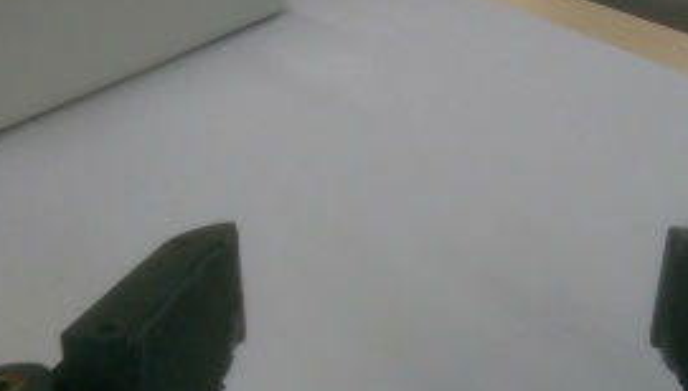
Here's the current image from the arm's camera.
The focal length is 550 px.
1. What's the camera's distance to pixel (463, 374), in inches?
Roughly 8.2 inches.
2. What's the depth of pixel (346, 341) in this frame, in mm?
Roughly 224 millimetres.
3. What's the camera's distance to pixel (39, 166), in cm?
Roughly 32.4 centimetres.
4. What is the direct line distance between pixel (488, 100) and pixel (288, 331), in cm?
Roughly 19.3 centimetres.
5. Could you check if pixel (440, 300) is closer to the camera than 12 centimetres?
No.
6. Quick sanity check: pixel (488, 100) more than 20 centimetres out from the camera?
Yes.
